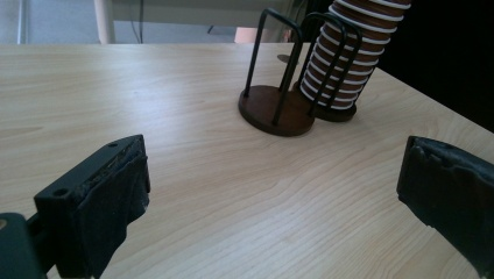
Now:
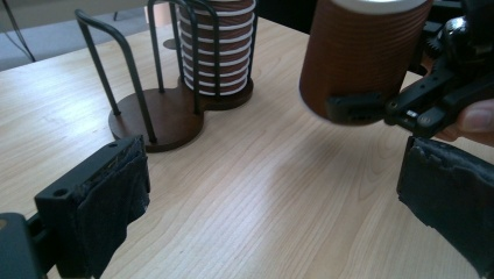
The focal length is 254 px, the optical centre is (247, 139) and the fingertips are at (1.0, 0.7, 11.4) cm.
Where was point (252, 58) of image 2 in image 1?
[364, 86]
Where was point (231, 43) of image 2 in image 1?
[360, 66]
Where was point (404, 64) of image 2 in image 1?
out of view
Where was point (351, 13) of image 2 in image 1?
out of view
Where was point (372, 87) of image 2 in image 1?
out of view
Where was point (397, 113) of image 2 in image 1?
out of view
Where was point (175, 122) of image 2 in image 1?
[292, 116]
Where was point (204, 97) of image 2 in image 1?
[315, 105]
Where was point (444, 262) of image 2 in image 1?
out of view
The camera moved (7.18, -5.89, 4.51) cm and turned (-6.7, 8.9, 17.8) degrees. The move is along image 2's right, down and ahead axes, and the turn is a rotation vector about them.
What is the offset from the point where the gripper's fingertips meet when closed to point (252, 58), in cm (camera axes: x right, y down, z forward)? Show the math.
Same point in image 1: (364, 86)
Lens distortion: small
Without the rotation = (364, 86) rotated by (6.7, -8.9, -17.8) degrees = (298, 31)
Disparity in x = 298 - 252 = 46 px
Pixels from centre = 298 - 247 = 51 px
Depth = (focal length * move right - pixels from centre * move ahead) / disparity = (254 * 7.18 - 51 * 4.51) / 46 = (1823.72 - 230.01) / 46 = 1593.71 / 46 = 34.6 cm
Right of the camera = (x - centre x) * depth / focal length = (252 - 247) * 34.6 / 254 = 0.7 cm
Down from the camera = (y - centre y) * depth / focal length = (58 - 139) * 34.6 / 254 = -11.0 cm
From the fingertips = (right, down, depth) - fingertips = (0.7, -11.0, 34.6) - (1.0, 0.7, 11.4) = (-0.3, -11.7, 23.2) cm
Between the fingers? no
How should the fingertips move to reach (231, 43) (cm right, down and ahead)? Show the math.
Same point in image 1: (360, 66)
Lens distortion: small
Without the rotation = (360, 66) rotated by (6.7, -8.9, -17.8) degrees = (289, 12)
Disparity in x = 289 - 231 = 58 px
Pixels from centre = 289 - 247 = 42 px
Depth = (focal length * move right - pixels from centre * move ahead) / disparity = (254 * 7.18 - 42 * 4.51) / 58 = (1823.72 - 189.42) / 58 = 1634.3 / 58 = 28.2 cm
Right of the camera = (x - centre x) * depth / focal length = (231 - 247) * 28.2 / 254 = -1.8 cm
Down from the camera = (y - centre y) * depth / focal length = (43 - 139) * 28.2 / 254 = -10.7 cm
From the fingertips = (right, down, depth) - fingertips = (-1.8, -10.7, 28.2) - (1.0, 0.7, 11.4) = (-2.8, -11.4, 16.8) cm
Between the fingers? no
